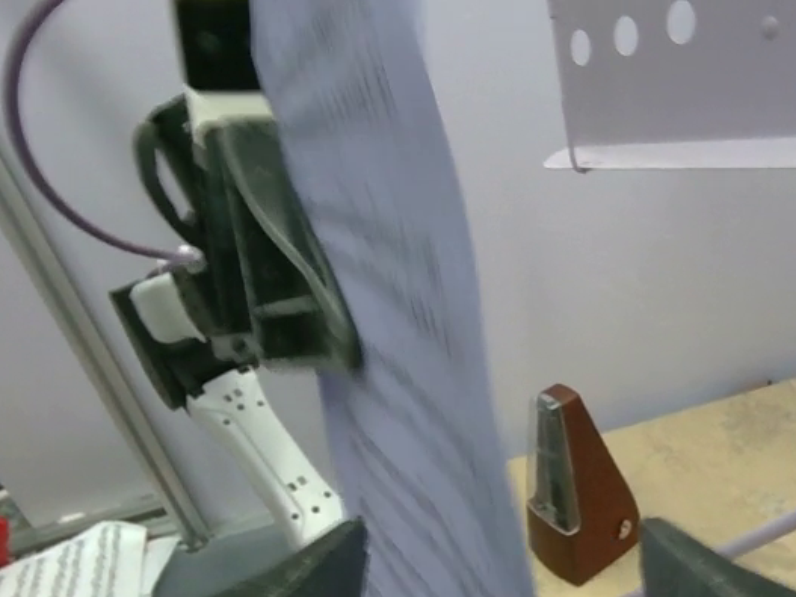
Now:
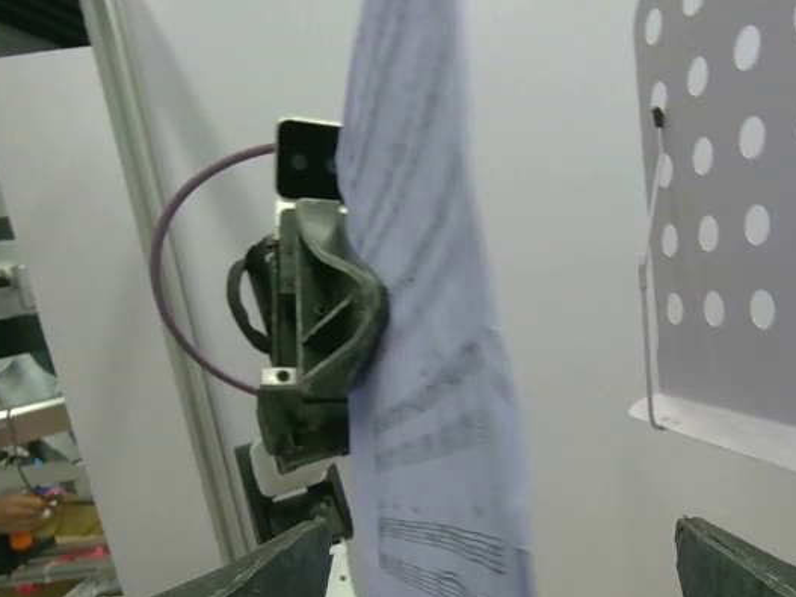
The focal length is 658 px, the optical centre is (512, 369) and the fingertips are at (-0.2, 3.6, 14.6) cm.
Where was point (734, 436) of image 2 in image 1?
[659, 158]
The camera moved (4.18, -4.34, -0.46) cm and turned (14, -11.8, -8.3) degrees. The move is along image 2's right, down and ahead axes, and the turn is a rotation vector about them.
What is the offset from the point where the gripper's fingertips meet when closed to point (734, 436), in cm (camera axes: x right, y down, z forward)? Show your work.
In image 1: (659, 158)
Lens distortion: small
Without the rotation = (659, 158) rotated by (-14, 11.8, 8.3) degrees = (819, 350)
Disparity in y = 350 − 436 = -86 px
Pixels from centre = 350 − 369 = -19 px
Depth = (focal length × move down − pixels from centre × move ahead) / disparity = (658 × (-4.34) − (-19) × (-0.46)) / (-86) = (-2855.72 − 8.74) / (-86) = -2864.46 / (-86) = 33.3 cm
Right of the camera = (x − centre x) × depth / focal length = (734 − 512) × 33.3 / 658 = 11.2 cm
Down from the camera = (y − centre y) × depth / focal length = (436 − 369) × 33.3 / 658 = 3.4 cm
From the fingertips = (right, down, depth) − fingertips = (11.2, 3.4, 33.3) − (-0.2, 3.6, 14.6) = (11.4, -0.2, 18.7) cm
Between the fingers? no
